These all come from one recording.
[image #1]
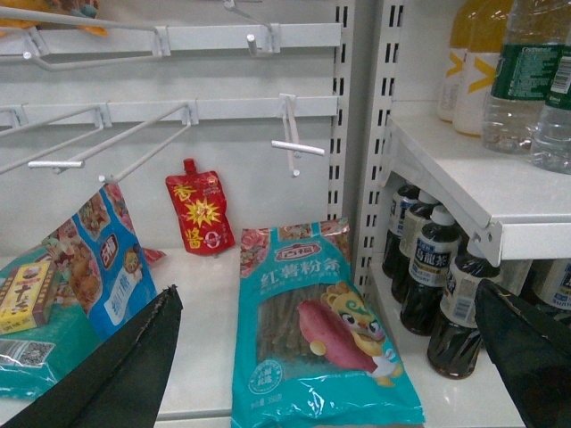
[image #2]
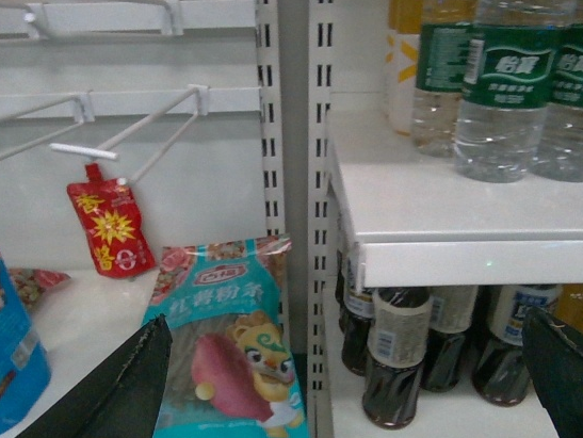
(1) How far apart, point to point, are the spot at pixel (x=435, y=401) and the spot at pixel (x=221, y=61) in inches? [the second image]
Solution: It's about 19.9 in.
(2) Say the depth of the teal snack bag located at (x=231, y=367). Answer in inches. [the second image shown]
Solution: I'd say 17.2 in.
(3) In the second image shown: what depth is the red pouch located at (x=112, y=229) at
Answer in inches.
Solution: About 25.3 in from the camera.
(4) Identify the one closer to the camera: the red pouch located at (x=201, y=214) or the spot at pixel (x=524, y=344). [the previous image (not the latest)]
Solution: The spot at pixel (x=524, y=344) is closer.
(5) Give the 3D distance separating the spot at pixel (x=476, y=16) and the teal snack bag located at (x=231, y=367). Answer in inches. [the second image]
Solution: Around 15.1 in.
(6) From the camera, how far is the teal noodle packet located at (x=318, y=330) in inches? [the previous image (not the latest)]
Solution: I'd say 17.3 in.
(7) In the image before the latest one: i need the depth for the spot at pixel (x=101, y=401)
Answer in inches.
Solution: Around 2.5 in.
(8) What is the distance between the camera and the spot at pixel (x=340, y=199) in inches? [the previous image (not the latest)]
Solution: Approximately 26.6 in.
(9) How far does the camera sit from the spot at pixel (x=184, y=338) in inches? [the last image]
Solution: 19.3 in or so.
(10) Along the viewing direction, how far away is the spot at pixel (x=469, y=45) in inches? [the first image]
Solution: Approximately 17.6 in.
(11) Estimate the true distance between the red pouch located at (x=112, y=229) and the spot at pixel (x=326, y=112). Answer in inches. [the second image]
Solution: Estimated: 14.0 in.
